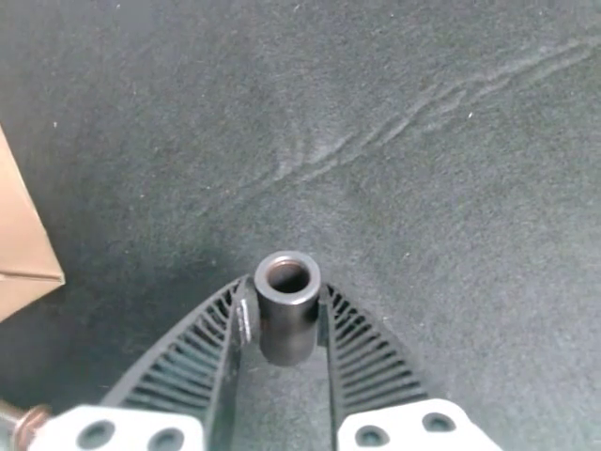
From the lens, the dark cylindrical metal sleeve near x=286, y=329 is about 5 inches away.
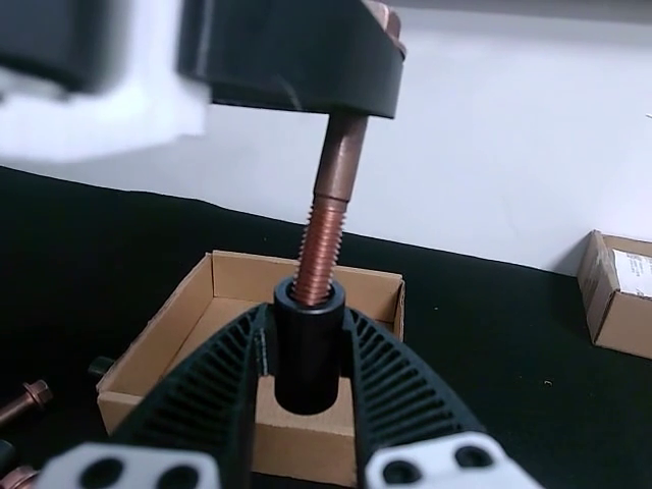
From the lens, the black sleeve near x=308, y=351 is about 5 inches away.
